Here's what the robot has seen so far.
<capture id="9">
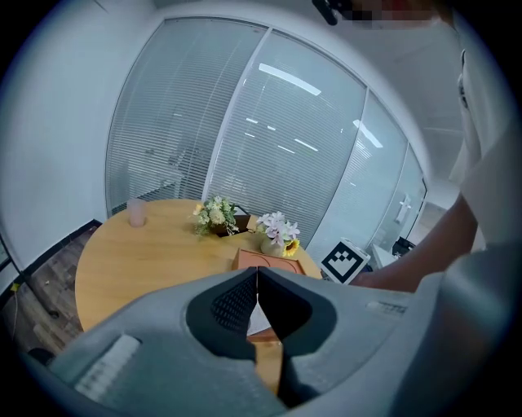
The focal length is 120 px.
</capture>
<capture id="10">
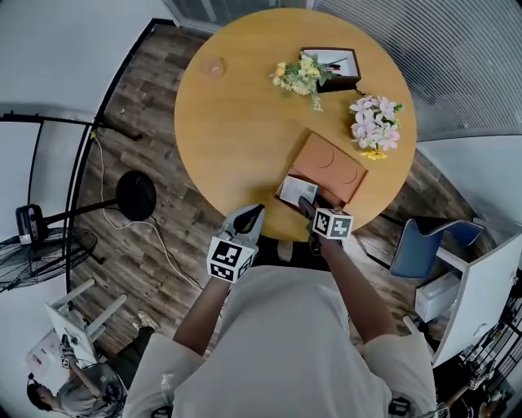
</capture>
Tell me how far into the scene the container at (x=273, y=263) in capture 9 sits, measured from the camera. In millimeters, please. That's 418 millimetres.
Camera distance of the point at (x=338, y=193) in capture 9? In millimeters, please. The camera is 1109 millimetres from the point at (x=338, y=193) in capture 9.
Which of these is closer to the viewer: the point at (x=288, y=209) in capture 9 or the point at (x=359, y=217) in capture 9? Going with the point at (x=288, y=209) in capture 9.
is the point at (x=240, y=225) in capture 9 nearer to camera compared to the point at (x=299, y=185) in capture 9 yes
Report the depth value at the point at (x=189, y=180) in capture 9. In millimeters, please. Depth: 886 millimetres.
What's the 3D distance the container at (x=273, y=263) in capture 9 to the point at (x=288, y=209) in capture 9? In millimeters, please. Roughly 726 millimetres in a straight line.
